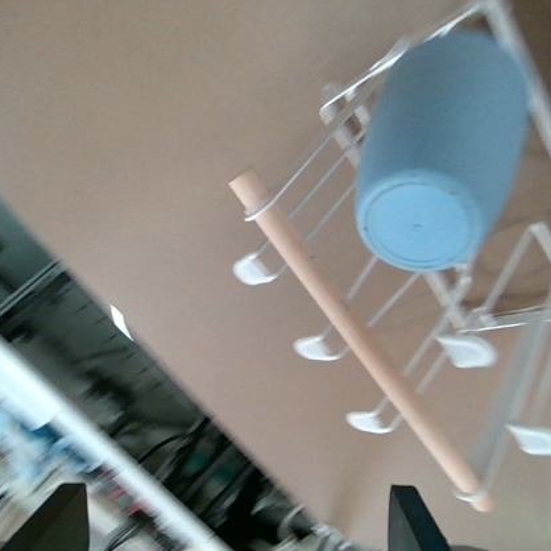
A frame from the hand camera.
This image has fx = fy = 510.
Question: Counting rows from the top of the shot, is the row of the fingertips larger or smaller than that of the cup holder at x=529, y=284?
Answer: The row number is larger for the fingertips.

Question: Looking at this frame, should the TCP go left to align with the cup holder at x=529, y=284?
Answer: no

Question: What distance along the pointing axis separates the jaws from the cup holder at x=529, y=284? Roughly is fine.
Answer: The cup holder at x=529, y=284 lies ahead of the gripper tips, along the gripper axis, by 237 mm.

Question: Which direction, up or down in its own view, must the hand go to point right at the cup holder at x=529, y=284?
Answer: In the gripper's camera frame, the direction toward the cup holder at x=529, y=284 is up.

